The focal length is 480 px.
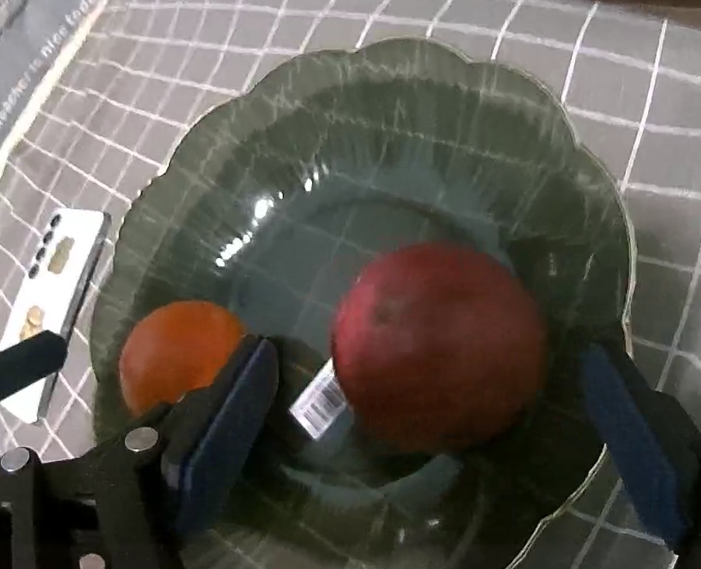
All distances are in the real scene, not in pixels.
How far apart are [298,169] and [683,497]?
21.1 cm

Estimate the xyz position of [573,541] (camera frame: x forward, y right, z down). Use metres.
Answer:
(0.133, 0.070, 0.090)

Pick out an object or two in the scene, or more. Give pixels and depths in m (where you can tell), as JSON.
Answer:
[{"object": "orange fruit", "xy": [177, 352], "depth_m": 0.186}, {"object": "dark green scalloped glass plate", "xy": [372, 107]}, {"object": "big red apple", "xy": [438, 348], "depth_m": 0.131}]

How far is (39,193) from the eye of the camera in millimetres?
358

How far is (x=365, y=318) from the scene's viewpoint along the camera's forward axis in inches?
5.60

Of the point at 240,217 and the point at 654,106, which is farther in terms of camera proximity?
the point at 240,217

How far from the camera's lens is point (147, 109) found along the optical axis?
0.34 m

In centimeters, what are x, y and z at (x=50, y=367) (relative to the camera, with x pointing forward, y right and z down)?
(18.1, -13.4, 4.0)

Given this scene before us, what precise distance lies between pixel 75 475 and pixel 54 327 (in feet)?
0.85

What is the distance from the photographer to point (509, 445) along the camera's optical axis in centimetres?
16.2

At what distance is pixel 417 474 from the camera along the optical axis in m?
0.18

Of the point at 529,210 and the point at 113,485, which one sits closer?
the point at 113,485

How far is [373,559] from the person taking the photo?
17.7cm

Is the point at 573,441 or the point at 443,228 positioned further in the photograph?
the point at 443,228

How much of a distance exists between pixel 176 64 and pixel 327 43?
14.6cm

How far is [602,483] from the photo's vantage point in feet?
0.45

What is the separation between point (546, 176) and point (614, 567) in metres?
0.14

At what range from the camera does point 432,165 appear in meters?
0.20
